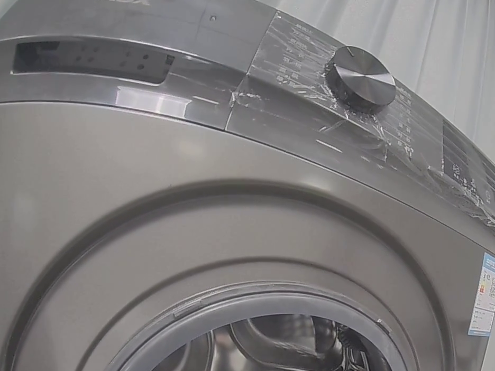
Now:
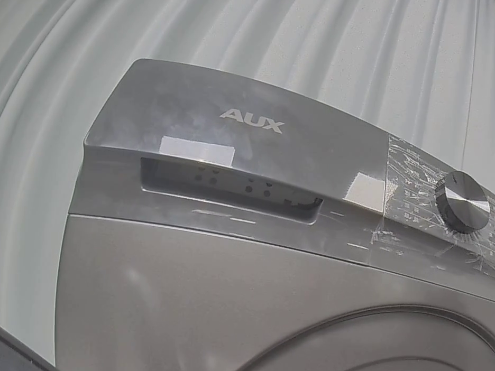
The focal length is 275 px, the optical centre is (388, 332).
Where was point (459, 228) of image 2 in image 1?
[353, 104]
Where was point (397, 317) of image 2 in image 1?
[267, 201]
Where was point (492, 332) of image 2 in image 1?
[405, 244]
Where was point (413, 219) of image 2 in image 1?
[289, 83]
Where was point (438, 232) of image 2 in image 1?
[322, 102]
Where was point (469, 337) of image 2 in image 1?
[374, 245]
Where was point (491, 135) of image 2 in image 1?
[444, 91]
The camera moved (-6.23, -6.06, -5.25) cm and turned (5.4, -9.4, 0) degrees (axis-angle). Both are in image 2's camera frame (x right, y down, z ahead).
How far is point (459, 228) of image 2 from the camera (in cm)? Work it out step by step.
Match in image 1: (353, 104)
Lens distortion: too large to triangulate
Depth by eye: about 23.8 cm
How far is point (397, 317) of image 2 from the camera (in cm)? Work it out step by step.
Match in image 1: (267, 201)
Lens distortion: too large to triangulate
Depth by eye: about 24.2 cm
